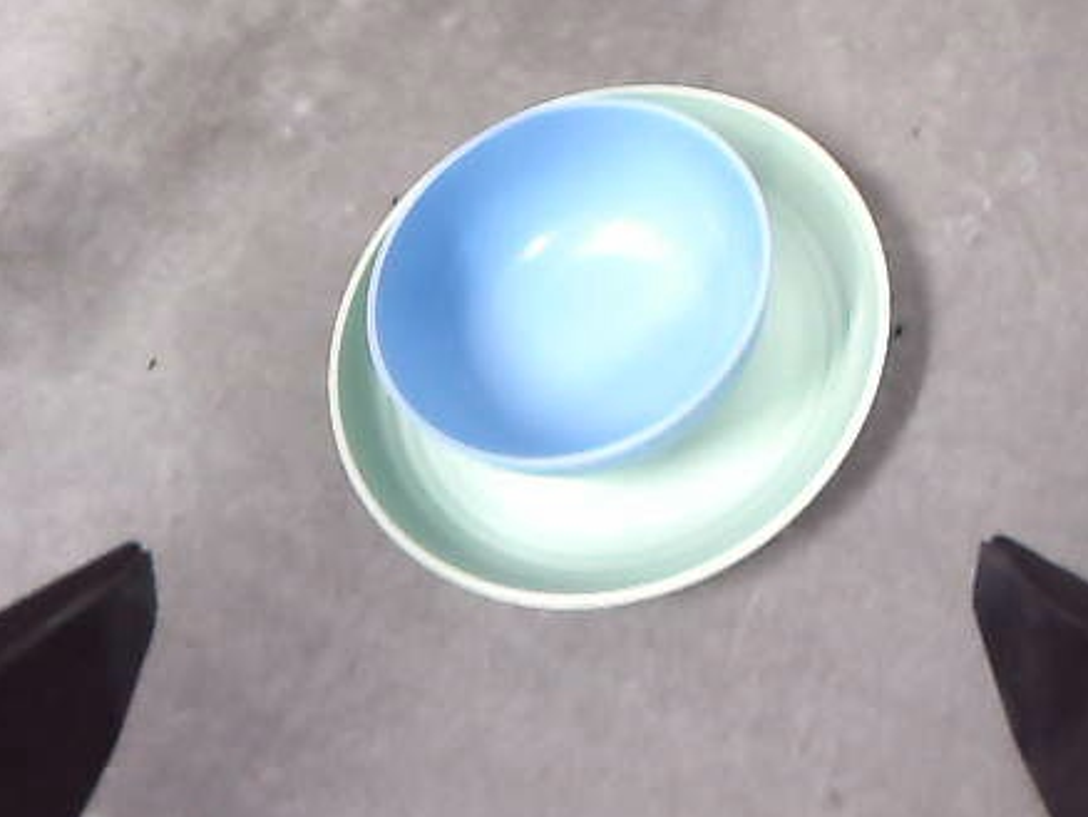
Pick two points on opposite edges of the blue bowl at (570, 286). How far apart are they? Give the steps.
Actual size ≈ 13.3 cm
Edges: (485, 455), (658, 108)
Size in the image = √((658 − 485)² + (455 − 108)²) = 388 px
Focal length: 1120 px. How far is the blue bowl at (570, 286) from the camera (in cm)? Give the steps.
Depth = focal length × actual size / size in the image = 1120 × 13.3 / 388 = 38.4 cm
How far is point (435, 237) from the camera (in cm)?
41.3
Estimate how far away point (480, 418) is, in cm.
38.9
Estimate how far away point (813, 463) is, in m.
0.347
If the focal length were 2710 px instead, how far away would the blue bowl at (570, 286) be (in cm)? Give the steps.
Depth = focal length × actual size / size in the image = 2710 × 13.3 / 388 = 92.9 cm
